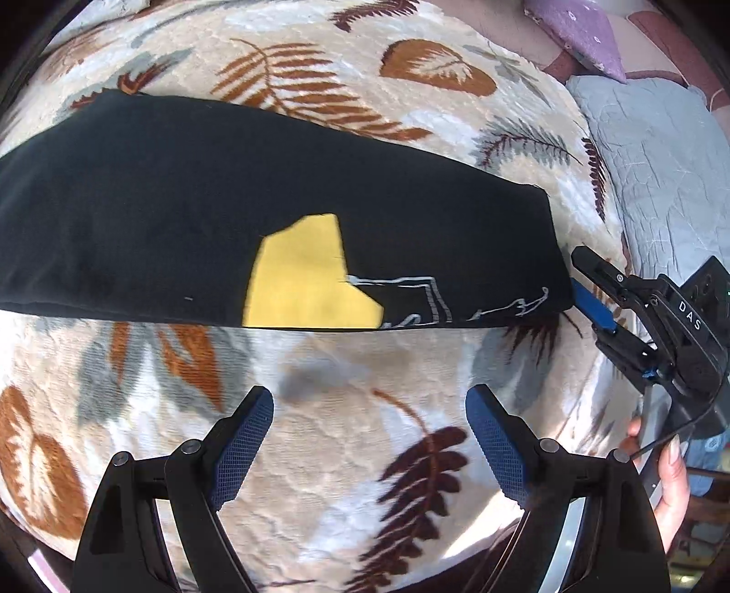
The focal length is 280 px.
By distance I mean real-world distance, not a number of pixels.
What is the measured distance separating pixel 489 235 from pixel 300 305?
0.404 feet

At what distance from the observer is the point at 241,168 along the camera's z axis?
123 millimetres

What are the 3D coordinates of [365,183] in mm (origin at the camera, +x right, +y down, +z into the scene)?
(-1, -69, 145)

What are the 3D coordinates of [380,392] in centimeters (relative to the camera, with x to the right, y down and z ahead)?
(0.7, 4.3, 14.0)

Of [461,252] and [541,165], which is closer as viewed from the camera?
[461,252]

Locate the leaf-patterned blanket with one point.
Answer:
(342, 434)

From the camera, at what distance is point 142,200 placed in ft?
0.335

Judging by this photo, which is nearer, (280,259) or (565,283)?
(280,259)

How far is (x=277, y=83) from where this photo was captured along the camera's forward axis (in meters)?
0.142

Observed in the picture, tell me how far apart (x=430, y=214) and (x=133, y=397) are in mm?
190

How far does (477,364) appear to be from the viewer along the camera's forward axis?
6.30 inches

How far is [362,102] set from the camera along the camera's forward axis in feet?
0.521

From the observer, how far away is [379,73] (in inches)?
6.66

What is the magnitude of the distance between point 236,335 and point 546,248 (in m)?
0.215

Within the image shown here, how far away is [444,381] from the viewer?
0.498 feet

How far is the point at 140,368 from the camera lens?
0.337 feet

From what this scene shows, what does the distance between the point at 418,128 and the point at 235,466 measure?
21.7cm

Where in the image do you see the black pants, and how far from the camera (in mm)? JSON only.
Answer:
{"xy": [182, 205], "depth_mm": 110}

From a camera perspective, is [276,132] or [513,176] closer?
[276,132]
